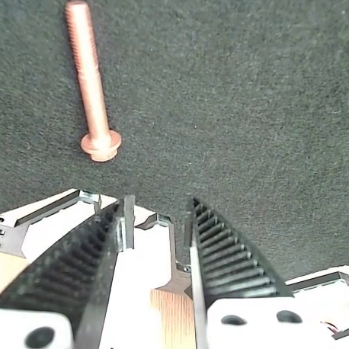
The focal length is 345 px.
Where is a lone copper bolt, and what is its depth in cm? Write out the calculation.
Position in the image: (93, 82)
Opposite edges: (84, 2), (103, 161)
Size in the image = sqrt((103 - 84)^2 + (161 - 2)^2) = 160 px
True size: about 7.5 cm
Distance = focal length * true size / size in the image = 345 * 7.5 / 160 = 16.2 cm
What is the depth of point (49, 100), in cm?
17.2
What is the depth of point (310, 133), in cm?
17.3
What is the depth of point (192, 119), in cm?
17.3
